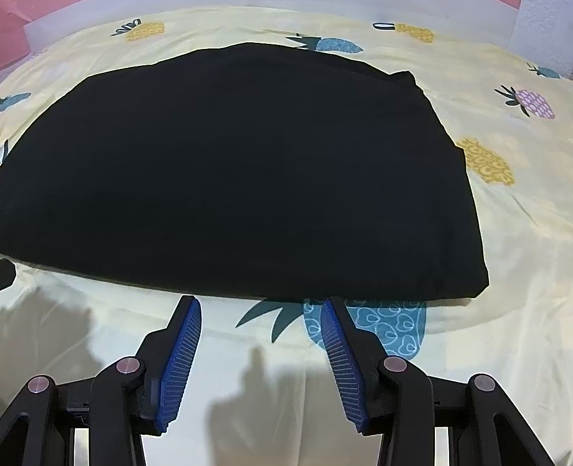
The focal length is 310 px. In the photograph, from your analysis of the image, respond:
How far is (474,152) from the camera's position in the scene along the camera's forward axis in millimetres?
377

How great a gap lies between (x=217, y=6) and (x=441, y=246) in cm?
85.3

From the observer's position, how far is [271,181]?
269 mm

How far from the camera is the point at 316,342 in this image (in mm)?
228

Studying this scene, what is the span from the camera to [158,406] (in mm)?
63

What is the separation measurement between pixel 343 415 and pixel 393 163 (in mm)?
224

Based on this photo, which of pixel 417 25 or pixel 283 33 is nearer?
pixel 283 33

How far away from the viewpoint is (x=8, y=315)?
0.720 ft

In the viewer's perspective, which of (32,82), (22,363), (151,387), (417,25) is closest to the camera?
(151,387)

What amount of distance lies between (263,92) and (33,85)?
684mm

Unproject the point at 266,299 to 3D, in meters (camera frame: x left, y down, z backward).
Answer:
(0.015, 0.053, -0.246)

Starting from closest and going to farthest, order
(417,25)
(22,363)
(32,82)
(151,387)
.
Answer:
(151,387), (22,363), (32,82), (417,25)

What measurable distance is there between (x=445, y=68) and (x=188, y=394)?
0.730 metres

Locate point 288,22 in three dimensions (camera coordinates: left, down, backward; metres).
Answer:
(-0.016, -0.513, -0.648)

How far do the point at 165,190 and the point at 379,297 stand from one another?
19.6 centimetres

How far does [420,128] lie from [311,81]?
0.137 metres

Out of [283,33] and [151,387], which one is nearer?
[151,387]

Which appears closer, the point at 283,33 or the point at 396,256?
the point at 396,256

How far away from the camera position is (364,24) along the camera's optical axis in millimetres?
667

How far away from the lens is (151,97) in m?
0.342

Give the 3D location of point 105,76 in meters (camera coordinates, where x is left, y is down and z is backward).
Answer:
(0.281, -0.248, -0.393)

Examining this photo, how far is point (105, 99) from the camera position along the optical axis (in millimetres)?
353

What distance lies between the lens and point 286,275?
215 mm
